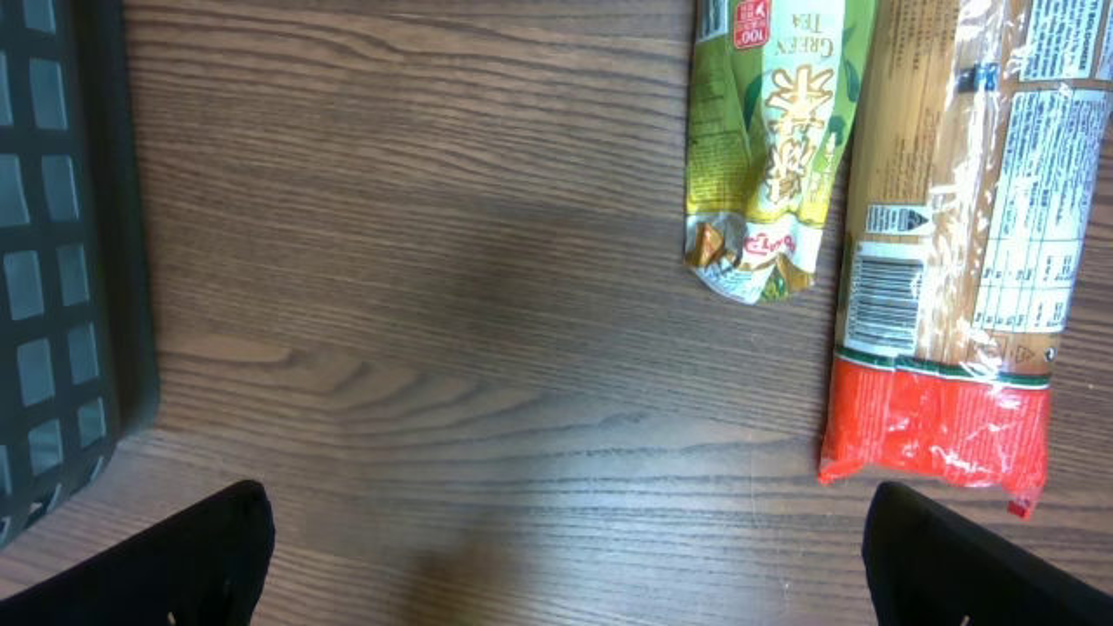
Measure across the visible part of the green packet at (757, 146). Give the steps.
Physical size ≈ 6.1 cm
Endpoints: (688, 139), (842, 155)
Size in pixels = √((842 − 688)² + (155 − 139)²) = 155 px
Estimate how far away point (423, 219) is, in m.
0.270
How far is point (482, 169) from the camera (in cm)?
26.0
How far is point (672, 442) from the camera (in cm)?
27.9
